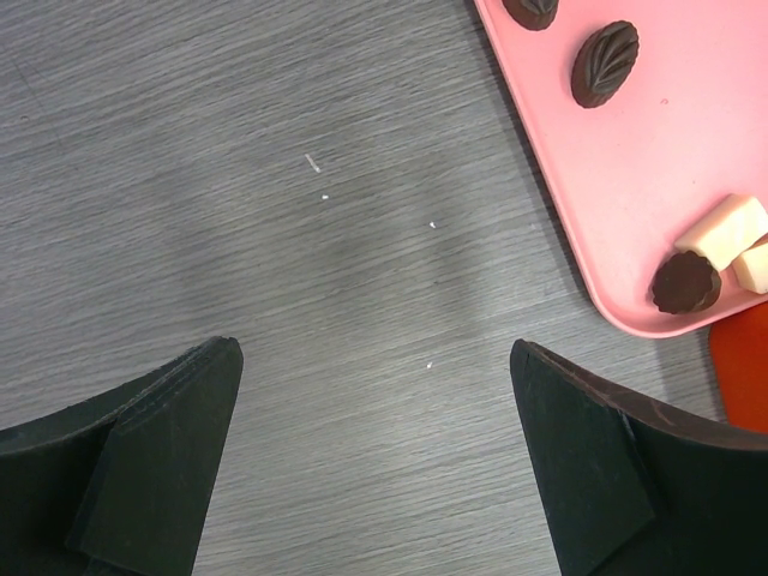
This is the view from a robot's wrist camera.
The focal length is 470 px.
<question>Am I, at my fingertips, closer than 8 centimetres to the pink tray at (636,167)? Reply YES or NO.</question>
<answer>NO</answer>
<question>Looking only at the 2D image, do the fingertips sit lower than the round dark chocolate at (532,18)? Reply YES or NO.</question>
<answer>YES</answer>
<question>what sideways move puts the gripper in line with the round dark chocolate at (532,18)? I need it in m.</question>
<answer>Right: 0.071 metres</answer>
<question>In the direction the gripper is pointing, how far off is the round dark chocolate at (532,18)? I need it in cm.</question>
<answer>Approx. 14.6 centimetres</answer>
